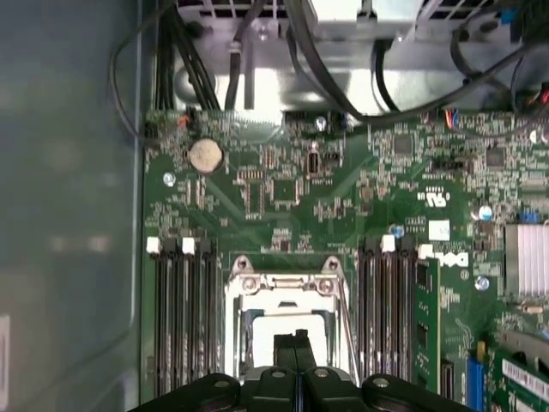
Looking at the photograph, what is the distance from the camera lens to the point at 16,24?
0.110 meters

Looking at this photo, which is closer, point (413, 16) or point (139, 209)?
point (413, 16)

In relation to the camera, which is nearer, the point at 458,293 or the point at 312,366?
the point at 312,366

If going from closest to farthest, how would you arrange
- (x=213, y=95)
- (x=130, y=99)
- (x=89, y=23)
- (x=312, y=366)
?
(x=312, y=366) < (x=89, y=23) < (x=130, y=99) < (x=213, y=95)

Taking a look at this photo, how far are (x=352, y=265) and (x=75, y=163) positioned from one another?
0.522 ft

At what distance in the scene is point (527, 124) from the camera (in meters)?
0.210

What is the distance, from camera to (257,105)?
0.230 metres

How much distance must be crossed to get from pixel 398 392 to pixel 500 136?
7.27 inches

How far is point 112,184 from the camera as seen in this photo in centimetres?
17.9

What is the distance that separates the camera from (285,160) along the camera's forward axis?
214 millimetres

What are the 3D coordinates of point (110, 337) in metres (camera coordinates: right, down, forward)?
(-0.085, 0.067, 0.177)

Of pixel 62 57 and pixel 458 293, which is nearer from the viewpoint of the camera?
pixel 62 57

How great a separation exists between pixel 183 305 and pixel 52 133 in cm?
12.2

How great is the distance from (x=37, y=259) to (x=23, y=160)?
0.117 feet

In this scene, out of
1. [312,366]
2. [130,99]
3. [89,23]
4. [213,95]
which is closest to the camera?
[312,366]

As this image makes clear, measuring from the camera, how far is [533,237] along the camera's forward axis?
0.201 meters

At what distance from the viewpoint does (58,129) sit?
133mm

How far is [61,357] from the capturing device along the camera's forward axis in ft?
0.449

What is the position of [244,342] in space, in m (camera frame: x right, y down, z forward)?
(-0.017, 0.081, 0.207)

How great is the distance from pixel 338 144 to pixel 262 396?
15.9 centimetres

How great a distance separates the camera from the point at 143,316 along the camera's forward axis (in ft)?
0.687

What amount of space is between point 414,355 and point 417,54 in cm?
19.5

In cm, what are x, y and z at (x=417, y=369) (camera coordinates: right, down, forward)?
(8.5, 9.4, 19.9)
